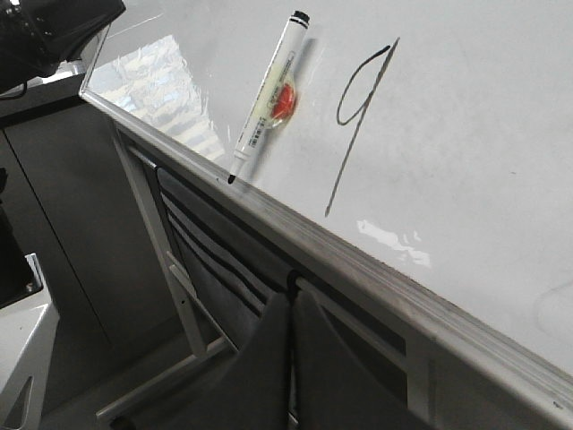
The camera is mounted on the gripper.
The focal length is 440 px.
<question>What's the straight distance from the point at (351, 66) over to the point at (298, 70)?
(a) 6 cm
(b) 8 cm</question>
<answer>(a)</answer>
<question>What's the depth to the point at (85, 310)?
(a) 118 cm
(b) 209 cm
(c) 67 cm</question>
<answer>(a)</answer>
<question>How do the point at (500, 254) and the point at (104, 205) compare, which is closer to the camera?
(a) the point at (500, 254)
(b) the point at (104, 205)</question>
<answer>(a)</answer>
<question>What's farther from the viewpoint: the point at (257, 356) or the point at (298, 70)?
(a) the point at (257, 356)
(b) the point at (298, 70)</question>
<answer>(b)</answer>
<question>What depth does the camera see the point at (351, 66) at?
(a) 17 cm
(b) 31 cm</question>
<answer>(b)</answer>
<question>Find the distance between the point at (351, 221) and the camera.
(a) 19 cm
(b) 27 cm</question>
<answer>(b)</answer>
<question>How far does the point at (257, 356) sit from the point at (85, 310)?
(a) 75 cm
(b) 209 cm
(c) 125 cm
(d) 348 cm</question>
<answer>(c)</answer>
